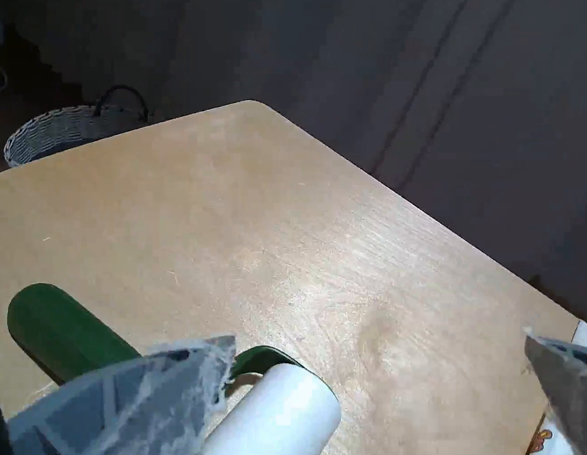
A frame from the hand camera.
**What's the depth to point 580,243? [centimetres] Answer in a sentence.**
I'd estimate 91.5 centimeters.

**How long would a straight line from the handle @ 66,331 to point 517,159 be? [centimetres] Answer in a sentence.**
I get 96.4 centimeters.

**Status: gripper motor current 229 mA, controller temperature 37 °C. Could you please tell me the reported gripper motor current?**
229 mA

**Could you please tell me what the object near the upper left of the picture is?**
It is a woven basket with a dark handle.

**What's the camera depth reading for the handle @ 66,331? [centimetres] Tell me briefly.**
Looks like 21.0 centimeters.

**Distance of point 405,98 from camera < 70 centimeters? (Y/N)**
N

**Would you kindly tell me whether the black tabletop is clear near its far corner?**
It's clear there, but the tabletop is light brown, not black.

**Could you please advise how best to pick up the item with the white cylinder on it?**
Grip it gently by its thick green part, keeping the jaws off the white cylinder.

